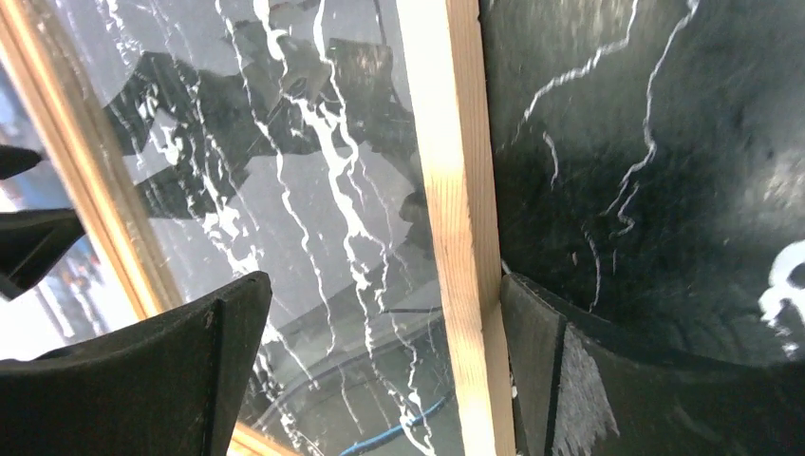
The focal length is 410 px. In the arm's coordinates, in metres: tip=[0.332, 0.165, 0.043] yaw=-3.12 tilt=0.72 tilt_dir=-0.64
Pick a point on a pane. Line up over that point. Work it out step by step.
Pane: at (252, 89)
Spot straight below the gripper: (420, 250)
Gap right in the image ≈ -0.088 m
Gap up in the image ≈ 0.058 m
Image right, in the arm's axes = (cos(yaw), sin(yaw)) = (cos(-3.12), sin(-3.12)) = (-1.000, -0.022)
Image up, in the arm's axes = (-sin(yaw), cos(yaw)) = (0.022, -1.000)
Move = gap right × image right + gap up × image up = -0.088 × (-1.000, -0.022) + 0.058 × (0.022, -1.000) = (0.089, -0.056) m
Goal = tip + move = (0.332, 0.165) + (0.089, -0.056) = (0.421, 0.109) m
Length of the move = √(0.089² + (-0.056)²) = 0.105 m
Already lined up (within 0.02 m)? 0.105 ≥ 0.02, so no
